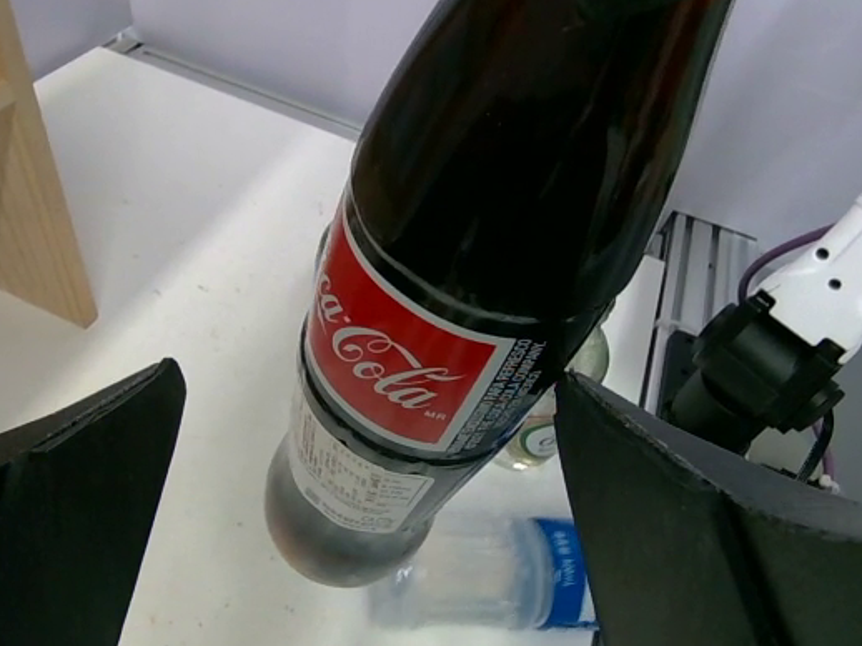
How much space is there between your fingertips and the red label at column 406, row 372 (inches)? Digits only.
0.8
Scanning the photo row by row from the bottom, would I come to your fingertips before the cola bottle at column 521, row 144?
yes
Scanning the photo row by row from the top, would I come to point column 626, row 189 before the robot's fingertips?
yes
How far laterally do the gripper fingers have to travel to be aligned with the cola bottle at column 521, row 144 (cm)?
2.5 to the right
